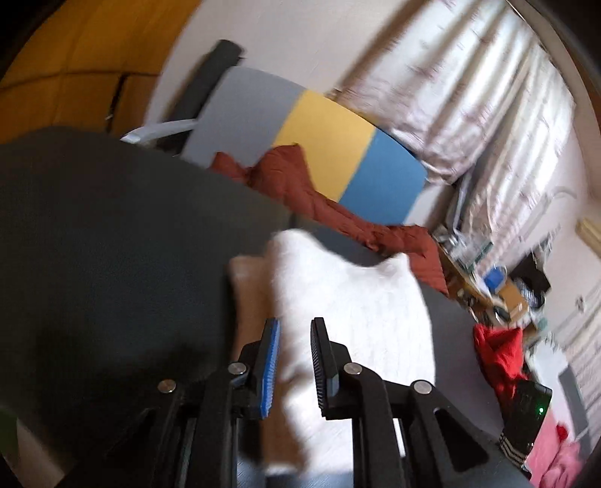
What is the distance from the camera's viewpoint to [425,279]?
0.693 metres

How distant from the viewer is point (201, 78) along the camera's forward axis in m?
0.766

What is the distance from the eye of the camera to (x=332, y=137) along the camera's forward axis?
2.903ft

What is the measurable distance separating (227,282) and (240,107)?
874 mm

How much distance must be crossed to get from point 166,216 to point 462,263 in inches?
62.77

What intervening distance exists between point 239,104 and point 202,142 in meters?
0.229

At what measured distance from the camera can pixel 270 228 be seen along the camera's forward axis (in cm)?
39.3

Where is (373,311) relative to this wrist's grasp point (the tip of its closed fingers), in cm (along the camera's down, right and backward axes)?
(2.2, 8.4, -10.7)

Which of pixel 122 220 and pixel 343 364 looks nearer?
pixel 343 364

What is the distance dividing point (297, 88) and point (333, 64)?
324 mm

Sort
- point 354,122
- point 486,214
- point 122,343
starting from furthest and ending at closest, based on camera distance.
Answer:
1. point 486,214
2. point 354,122
3. point 122,343

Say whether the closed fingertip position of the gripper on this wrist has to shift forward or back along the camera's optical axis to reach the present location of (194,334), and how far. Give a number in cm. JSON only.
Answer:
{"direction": "forward", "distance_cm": 5.8}

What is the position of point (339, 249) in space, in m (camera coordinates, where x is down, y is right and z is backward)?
(-0.020, 0.089, -0.473)

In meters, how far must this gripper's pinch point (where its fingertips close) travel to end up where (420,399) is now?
0.085

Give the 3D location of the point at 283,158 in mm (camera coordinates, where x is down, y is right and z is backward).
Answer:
(-336, -47, -714)

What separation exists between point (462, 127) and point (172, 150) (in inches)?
57.81

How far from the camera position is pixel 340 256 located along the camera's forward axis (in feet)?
1.478

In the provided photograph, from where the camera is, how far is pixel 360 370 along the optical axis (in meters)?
0.075

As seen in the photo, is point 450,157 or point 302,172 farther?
point 450,157

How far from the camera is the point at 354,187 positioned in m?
0.977

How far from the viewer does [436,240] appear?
1.322 meters

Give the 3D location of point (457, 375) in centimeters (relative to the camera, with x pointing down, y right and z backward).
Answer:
(24.5, 33.8, -34.9)

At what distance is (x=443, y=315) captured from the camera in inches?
20.60

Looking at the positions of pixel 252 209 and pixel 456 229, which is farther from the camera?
pixel 456 229

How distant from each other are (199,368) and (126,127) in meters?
1.363

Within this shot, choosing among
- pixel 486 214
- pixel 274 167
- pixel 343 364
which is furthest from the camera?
pixel 486 214

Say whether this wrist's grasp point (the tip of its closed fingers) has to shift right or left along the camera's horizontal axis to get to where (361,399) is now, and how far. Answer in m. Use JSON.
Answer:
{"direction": "right", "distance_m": 0.020}
